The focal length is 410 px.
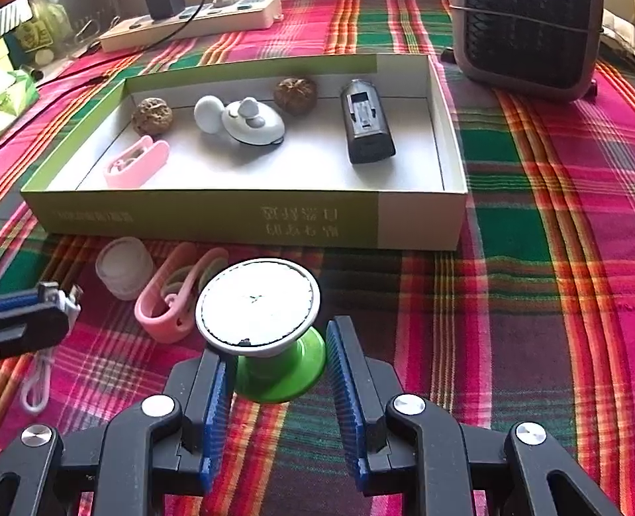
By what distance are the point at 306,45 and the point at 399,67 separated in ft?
0.506

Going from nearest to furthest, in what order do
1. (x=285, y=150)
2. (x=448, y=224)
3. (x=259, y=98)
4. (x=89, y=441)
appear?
(x=89, y=441)
(x=448, y=224)
(x=285, y=150)
(x=259, y=98)

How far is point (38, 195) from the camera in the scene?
0.625ft

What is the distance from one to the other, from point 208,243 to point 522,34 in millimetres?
254

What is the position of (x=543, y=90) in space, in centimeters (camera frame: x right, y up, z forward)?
(17.3, 12.0, 25.4)

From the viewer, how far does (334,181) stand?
0.730 feet

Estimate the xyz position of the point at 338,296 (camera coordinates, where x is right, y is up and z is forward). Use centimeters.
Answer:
(0.9, -1.7, 17.6)

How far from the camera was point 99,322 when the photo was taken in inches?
6.92

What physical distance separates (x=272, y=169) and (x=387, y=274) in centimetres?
10.0

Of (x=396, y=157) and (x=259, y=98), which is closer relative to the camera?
(x=396, y=157)

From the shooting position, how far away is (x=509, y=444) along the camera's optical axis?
0.233ft

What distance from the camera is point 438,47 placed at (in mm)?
344

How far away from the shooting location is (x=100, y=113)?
0.258 m

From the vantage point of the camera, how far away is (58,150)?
220mm

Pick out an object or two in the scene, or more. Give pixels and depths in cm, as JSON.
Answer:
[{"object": "green-based round stand", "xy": [265, 321], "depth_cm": 10.3}]

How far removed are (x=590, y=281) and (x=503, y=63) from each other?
0.591ft

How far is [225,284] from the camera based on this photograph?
113 millimetres

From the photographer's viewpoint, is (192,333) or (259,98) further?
(259,98)
